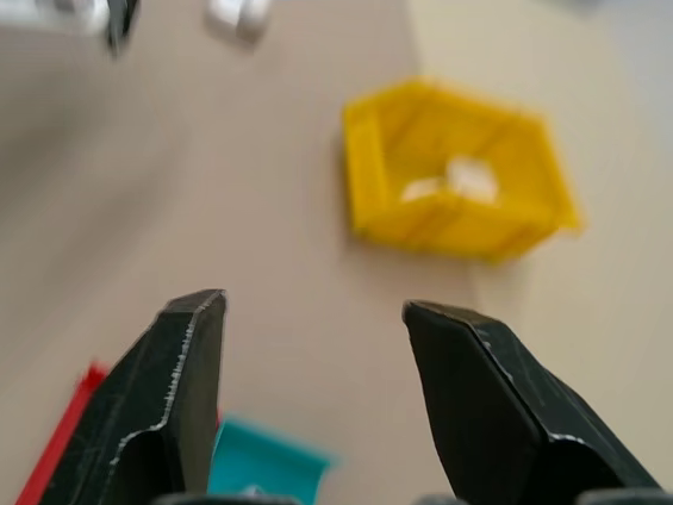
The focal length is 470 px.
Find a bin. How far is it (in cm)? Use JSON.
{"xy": [406, 130], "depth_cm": 41.3}
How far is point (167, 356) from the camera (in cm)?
6.6
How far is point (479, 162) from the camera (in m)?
0.45
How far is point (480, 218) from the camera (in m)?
0.36
